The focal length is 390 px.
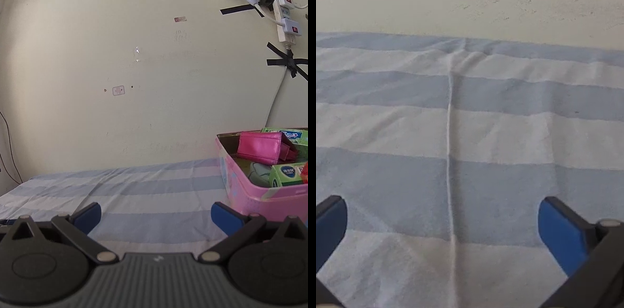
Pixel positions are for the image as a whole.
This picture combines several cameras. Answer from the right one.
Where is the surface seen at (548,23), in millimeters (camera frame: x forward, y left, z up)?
(419, -90, 145)

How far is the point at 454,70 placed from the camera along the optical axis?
13.19 inches

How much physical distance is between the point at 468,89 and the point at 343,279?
19.2 cm

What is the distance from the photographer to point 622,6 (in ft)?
1.314

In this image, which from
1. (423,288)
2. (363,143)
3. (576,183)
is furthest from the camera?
(363,143)

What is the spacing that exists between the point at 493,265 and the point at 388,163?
0.301ft

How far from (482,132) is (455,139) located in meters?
0.020

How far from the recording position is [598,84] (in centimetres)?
32.8

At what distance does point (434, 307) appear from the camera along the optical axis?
148 millimetres

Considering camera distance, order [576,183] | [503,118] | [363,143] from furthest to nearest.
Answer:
[503,118] > [363,143] > [576,183]

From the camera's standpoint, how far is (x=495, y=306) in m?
0.150

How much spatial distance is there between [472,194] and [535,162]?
0.156 ft

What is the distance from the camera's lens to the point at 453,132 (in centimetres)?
25.4

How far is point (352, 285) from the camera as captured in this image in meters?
0.154

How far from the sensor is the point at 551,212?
0.127 meters

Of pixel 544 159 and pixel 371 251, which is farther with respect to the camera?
pixel 544 159

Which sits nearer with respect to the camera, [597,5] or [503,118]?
[503,118]

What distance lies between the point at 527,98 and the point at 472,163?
0.316 feet

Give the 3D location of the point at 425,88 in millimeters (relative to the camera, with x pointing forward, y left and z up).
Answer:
(305, 35, 52)

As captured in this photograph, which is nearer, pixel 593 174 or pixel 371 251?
pixel 371 251

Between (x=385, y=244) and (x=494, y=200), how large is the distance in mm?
61

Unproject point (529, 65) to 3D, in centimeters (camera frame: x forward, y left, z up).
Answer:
(35.7, -5.6, 8.2)

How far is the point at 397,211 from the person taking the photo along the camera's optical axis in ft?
0.636
